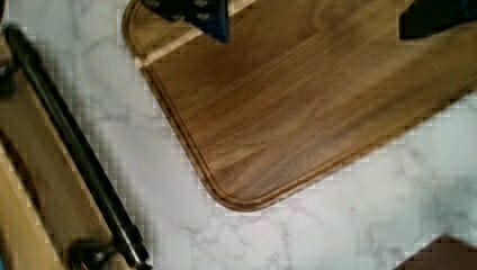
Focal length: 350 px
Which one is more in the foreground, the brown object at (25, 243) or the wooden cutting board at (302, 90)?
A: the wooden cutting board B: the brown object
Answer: B
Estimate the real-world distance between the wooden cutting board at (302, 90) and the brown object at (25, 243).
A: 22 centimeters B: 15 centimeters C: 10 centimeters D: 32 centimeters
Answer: D
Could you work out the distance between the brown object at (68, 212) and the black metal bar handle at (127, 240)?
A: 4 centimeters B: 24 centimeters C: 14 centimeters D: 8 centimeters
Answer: D
